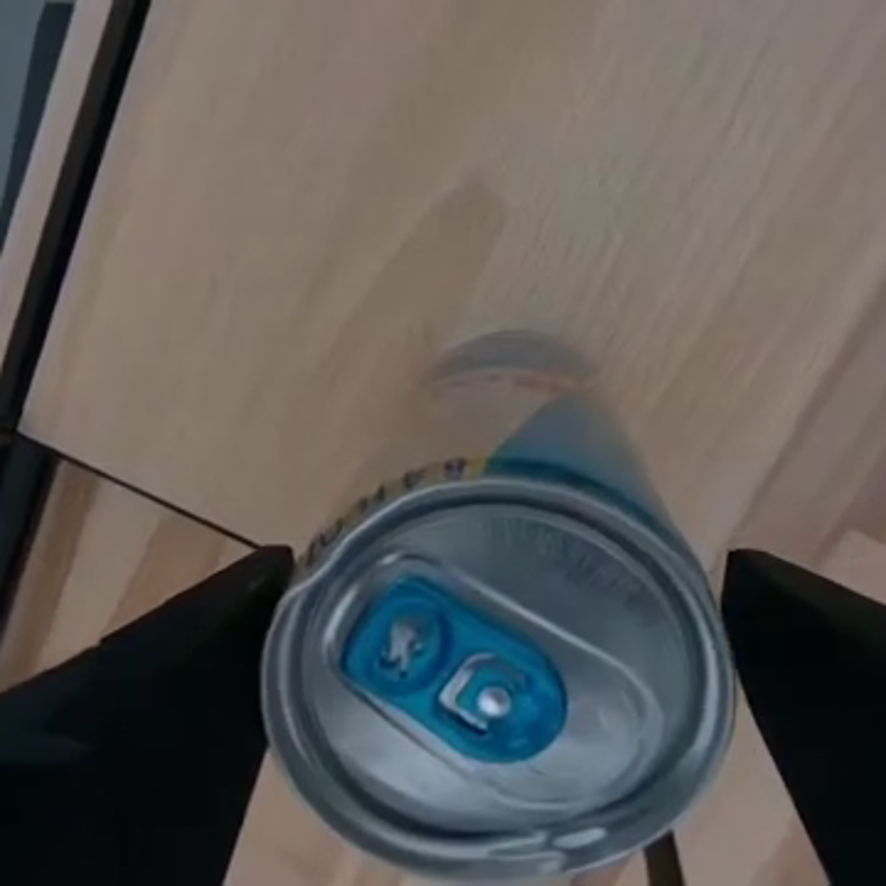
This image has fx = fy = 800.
Q1. How far is the slim silver-and-blue can @ (x=490, y=678) from the end of the gripper fingers? A rough figure will do. Spell it out.
A1. Twenty-two millimetres.

